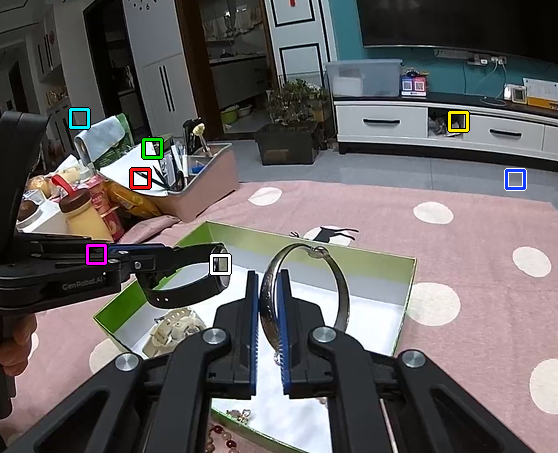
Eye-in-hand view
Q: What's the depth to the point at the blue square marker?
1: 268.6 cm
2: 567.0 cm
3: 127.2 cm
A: 3
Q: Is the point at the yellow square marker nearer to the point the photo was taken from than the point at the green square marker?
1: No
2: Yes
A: 1
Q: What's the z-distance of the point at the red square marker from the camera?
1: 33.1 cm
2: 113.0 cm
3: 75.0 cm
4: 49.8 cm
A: 4
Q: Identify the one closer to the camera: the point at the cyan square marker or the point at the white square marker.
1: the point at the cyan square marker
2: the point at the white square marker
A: 2
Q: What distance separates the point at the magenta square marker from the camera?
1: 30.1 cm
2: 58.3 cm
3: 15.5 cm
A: 3
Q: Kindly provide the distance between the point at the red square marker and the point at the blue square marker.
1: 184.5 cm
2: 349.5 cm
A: 1
